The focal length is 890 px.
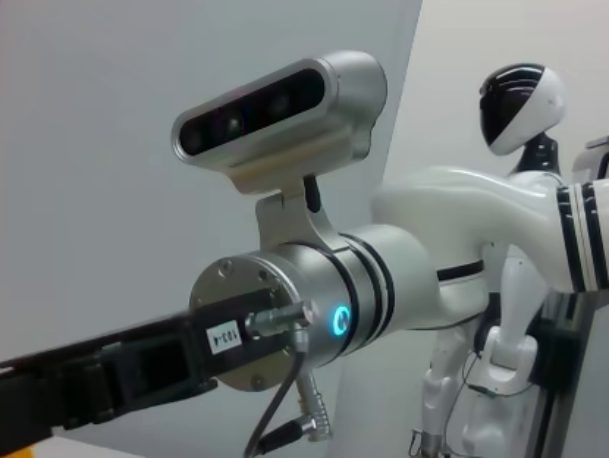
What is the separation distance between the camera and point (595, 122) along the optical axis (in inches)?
111.87

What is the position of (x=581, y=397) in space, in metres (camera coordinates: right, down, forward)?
(0.622, 0.381, 2.076)

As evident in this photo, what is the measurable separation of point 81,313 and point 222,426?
18.1 cm

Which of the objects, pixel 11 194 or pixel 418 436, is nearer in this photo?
pixel 11 194

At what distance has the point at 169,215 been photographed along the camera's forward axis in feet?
2.874

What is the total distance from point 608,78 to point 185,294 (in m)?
2.291

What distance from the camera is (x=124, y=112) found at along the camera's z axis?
0.874 metres

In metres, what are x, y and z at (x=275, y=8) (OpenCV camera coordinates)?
(-0.029, -0.212, 0.870)

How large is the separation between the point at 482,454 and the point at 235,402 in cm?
115.4

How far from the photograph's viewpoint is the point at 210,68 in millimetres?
871

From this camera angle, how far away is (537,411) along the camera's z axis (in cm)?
208.1

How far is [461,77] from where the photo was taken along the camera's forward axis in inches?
112.37

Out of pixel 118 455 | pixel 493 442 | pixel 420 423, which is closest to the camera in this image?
pixel 118 455

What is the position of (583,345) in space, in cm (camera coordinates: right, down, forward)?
(62.4, 26.4, 207.5)

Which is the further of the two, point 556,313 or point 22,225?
point 556,313

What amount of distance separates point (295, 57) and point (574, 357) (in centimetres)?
142.6

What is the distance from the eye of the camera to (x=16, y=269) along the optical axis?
2.896 feet

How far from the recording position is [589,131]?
2840 mm

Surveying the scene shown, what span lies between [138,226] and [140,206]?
0.067 feet

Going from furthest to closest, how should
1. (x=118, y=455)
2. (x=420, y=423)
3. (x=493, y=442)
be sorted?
(x=420, y=423) > (x=493, y=442) > (x=118, y=455)

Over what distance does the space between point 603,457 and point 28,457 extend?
1.818m

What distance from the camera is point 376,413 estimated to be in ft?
9.270

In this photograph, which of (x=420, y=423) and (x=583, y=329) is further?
(x=420, y=423)
